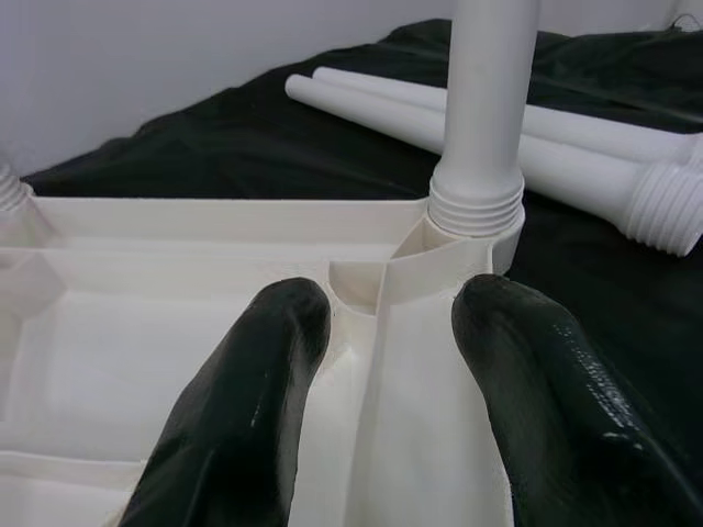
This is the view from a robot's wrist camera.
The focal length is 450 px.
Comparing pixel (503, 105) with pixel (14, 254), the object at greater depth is pixel (14, 254).
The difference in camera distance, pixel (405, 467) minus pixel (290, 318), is 7.0 cm.
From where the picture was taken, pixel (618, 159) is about 23.7 cm away.
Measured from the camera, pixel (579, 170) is 24.1 cm away.
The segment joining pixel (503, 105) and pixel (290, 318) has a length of 16.4 cm.
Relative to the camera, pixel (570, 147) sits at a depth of 25.3 cm.
